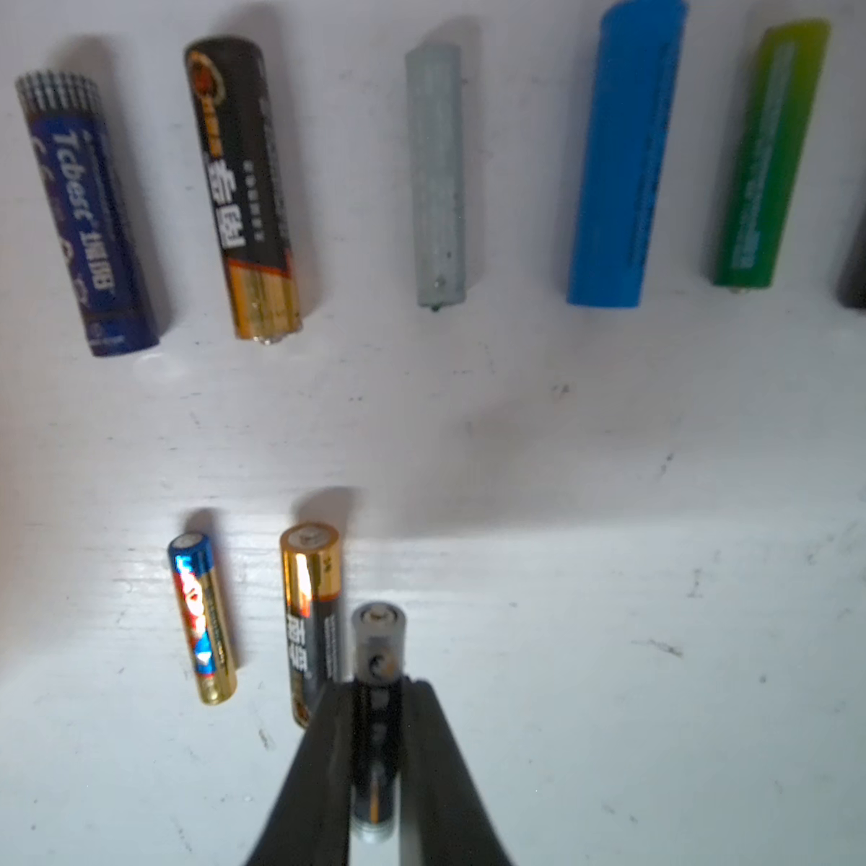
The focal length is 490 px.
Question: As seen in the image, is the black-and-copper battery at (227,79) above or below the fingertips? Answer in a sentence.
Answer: In the image, the black-and-copper battery at (227,79) is above the fingertips.

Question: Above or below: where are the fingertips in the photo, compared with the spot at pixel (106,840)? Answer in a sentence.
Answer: In the photo, the fingertips are above the spot at pixel (106,840).

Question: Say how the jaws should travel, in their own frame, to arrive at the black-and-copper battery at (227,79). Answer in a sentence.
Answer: In the end effector's own frame, reaching the black-and-copper battery at (227,79) takes a move of 25 mm to the left, 101 mm up and 36 mm forward.

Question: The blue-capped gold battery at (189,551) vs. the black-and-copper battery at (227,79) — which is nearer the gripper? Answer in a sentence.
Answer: Given the blue-capped gold battery at (189,551) and the black-and-copper battery at (227,79), the closer one to the gripper is the blue-capped gold battery.

